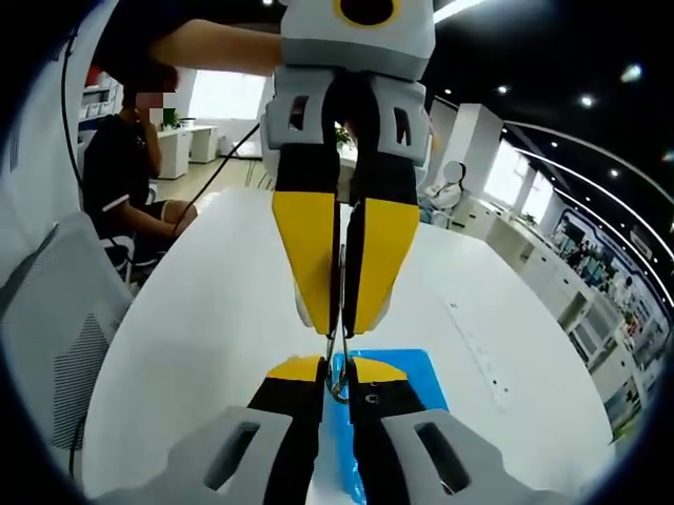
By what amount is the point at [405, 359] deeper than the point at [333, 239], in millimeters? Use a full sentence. The extra depth of the point at [405, 359] over the point at [333, 239] is 180 mm.
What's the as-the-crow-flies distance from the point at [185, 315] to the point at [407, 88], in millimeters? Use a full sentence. The straight-line distance between the point at [185, 315] and the point at [407, 88] is 341 mm.
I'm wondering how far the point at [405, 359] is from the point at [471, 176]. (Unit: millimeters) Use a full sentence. The distance separating the point at [471, 176] and the point at [405, 359] is roughly 4316 mm.
